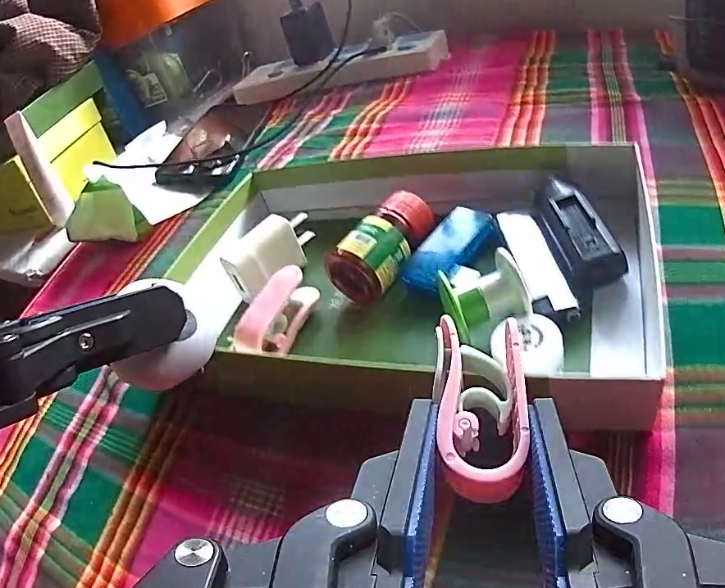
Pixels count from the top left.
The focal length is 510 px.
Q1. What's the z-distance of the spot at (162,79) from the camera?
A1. 63.3 centimeters

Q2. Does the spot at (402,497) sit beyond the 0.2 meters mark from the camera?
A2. no

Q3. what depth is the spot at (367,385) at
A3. 18.3 centimeters

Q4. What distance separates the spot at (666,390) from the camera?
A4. 16.1 centimeters

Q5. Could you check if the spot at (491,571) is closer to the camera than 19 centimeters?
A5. yes

